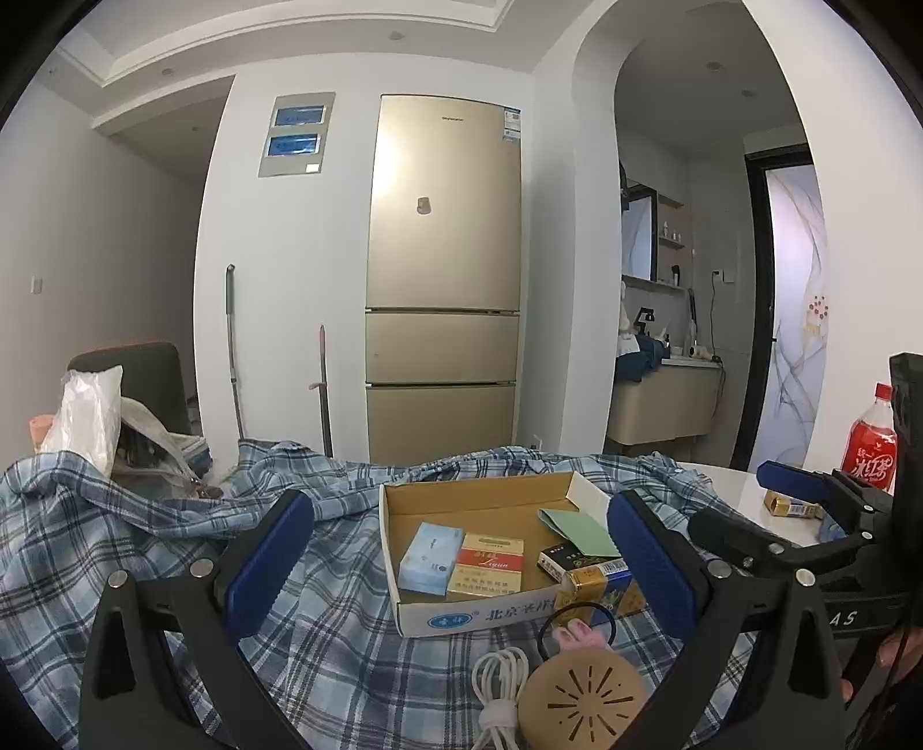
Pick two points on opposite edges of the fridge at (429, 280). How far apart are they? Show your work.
Physical size: about 51.3 cm
Opposite edges: (367, 279), (520, 282)
Size in the image = sqrt((520 - 367)^2 + (282 - 279)^2) = 153 px
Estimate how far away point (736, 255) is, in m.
1.552
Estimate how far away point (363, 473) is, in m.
0.464
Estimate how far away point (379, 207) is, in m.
1.023
